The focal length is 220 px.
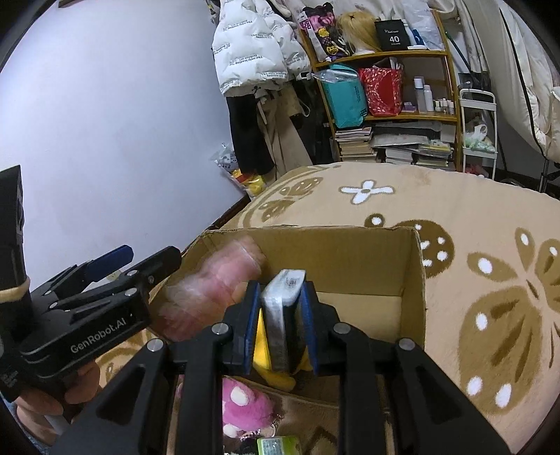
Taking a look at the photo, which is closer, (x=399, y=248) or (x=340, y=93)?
(x=399, y=248)

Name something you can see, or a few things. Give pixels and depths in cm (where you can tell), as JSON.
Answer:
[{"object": "green packet", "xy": [277, 446]}, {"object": "open cardboard box", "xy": [336, 252], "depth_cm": 20.8}, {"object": "flat dark packet", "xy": [284, 315], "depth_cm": 10.2}, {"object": "blurred pink bagged soft toy", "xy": [210, 291]}, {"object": "yellow plush", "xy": [263, 350]}]

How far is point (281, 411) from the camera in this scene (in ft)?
0.55

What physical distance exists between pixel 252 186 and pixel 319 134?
49.4cm

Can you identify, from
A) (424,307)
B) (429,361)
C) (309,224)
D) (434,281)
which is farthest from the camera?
(309,224)

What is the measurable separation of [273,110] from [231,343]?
1128 millimetres

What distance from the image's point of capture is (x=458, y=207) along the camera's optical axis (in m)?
0.28

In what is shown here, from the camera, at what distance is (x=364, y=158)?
1033 mm

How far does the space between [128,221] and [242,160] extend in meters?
0.69

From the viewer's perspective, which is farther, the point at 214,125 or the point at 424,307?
the point at 214,125

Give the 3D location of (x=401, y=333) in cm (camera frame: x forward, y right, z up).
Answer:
(17.9, 12.6, -10.4)

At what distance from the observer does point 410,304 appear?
0.520ft

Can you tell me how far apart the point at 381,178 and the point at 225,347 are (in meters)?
0.47

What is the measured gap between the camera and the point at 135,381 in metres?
0.05

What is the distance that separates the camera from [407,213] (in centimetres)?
31.7

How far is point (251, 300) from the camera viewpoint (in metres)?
0.10

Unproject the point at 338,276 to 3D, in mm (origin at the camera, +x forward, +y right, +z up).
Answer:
(232, 67, -49)

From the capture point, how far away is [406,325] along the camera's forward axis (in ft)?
0.53
